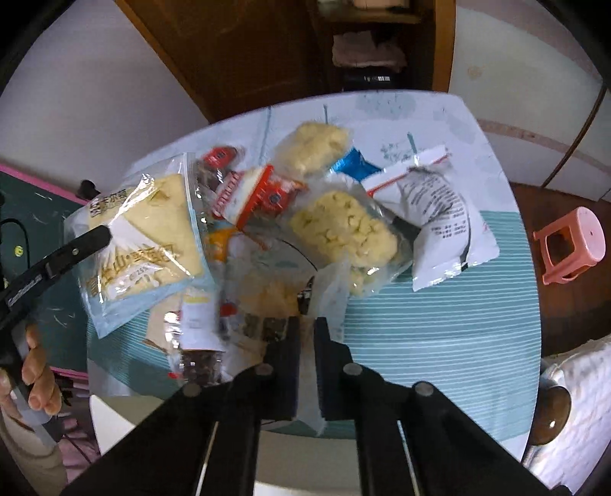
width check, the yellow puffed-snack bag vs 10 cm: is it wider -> no
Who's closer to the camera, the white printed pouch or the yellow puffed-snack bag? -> Weighing the white printed pouch against the yellow puffed-snack bag for camera distance, the nearer is the white printed pouch.
